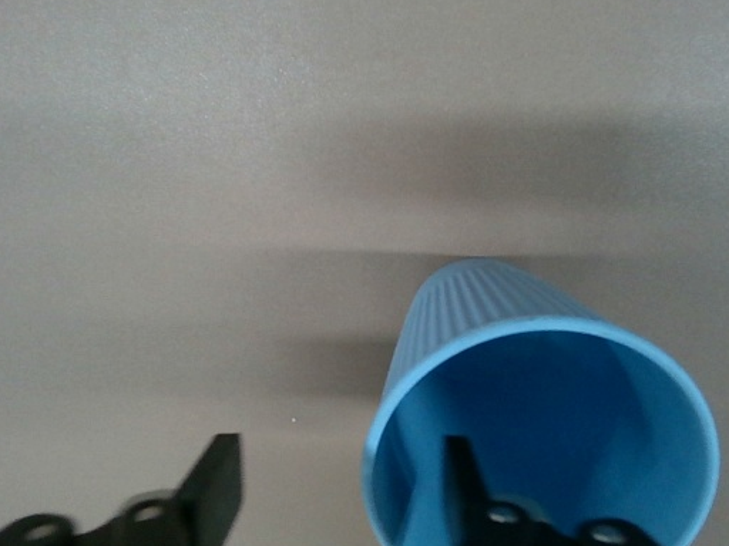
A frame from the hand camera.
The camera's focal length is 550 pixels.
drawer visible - no
